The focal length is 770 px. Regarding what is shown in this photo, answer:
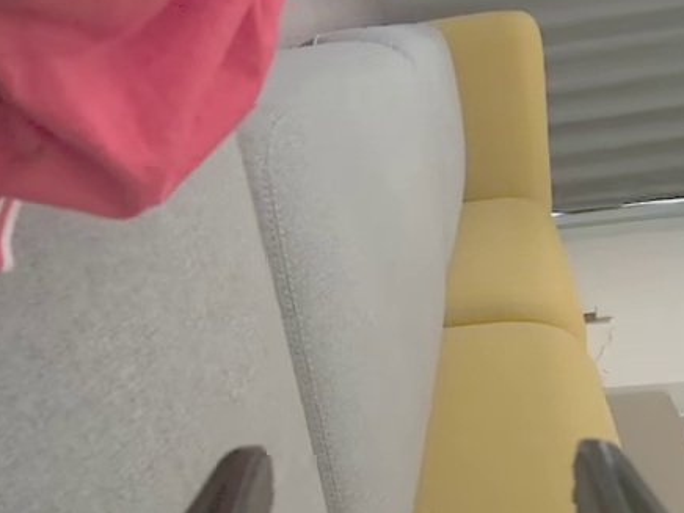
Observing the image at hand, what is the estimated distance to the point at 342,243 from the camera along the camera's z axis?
2.283 feet

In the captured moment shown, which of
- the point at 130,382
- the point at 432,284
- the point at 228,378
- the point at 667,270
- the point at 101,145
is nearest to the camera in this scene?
the point at 101,145

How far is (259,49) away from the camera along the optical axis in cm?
18.9

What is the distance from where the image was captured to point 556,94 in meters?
3.713

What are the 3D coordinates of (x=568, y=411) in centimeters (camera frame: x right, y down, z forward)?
(39.0, 26.4, 127.6)

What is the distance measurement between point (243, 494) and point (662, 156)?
3.970 m

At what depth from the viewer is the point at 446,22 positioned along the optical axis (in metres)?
2.912

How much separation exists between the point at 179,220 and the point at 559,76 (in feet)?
11.928

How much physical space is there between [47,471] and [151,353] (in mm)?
69

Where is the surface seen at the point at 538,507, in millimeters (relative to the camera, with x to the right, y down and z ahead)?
(275, 349, 1018)

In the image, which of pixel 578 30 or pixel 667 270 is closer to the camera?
pixel 667 270

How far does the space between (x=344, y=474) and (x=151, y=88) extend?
0.563m

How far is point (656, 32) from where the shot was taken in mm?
3572

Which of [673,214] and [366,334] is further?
[673,214]

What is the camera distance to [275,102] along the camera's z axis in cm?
66.9

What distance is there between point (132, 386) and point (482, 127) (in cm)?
273.5

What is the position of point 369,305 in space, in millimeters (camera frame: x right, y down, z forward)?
(26, 47, 739)

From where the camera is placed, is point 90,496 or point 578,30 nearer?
point 90,496

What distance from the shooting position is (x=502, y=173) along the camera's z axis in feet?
9.495

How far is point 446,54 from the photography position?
102.04 inches

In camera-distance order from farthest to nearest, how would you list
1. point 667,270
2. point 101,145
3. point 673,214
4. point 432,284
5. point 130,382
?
point 673,214 → point 667,270 → point 432,284 → point 130,382 → point 101,145

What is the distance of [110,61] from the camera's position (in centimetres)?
15.1
